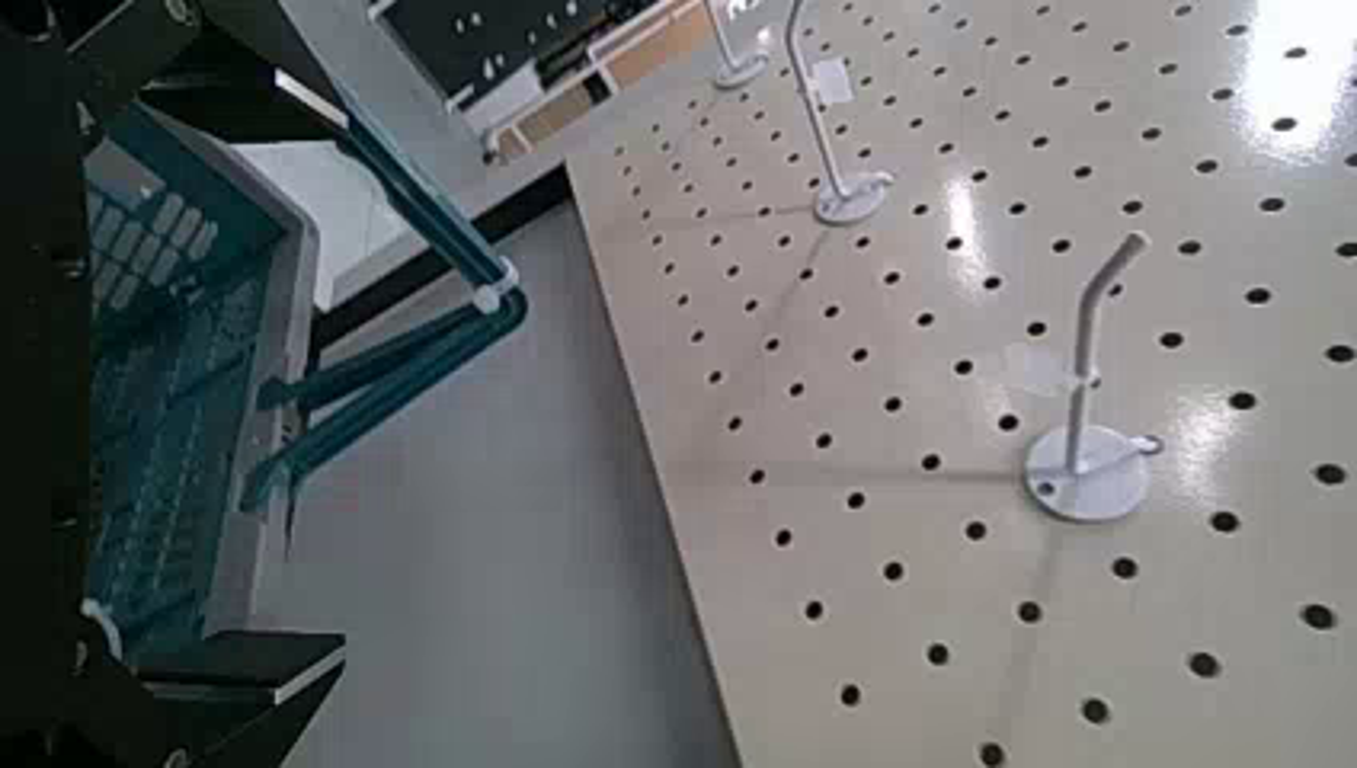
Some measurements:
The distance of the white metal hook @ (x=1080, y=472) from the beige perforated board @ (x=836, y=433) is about 8.2 centimeters.
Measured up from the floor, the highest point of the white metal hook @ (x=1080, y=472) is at 5.4 centimeters.
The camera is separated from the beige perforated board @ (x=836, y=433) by 26.3 centimeters.
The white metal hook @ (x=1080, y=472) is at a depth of 21.0 centimeters.
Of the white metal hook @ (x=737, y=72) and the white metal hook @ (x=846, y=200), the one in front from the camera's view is the white metal hook @ (x=846, y=200).
